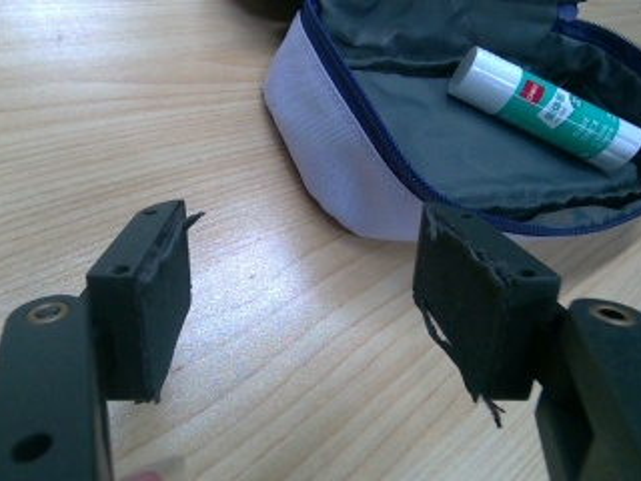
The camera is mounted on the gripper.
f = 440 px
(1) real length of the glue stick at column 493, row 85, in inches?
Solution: 3.9 in
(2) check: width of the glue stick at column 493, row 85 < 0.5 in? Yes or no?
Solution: No
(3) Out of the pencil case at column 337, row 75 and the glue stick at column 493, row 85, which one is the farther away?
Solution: The glue stick
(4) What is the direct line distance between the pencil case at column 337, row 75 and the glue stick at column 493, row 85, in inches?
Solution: 4.2 in
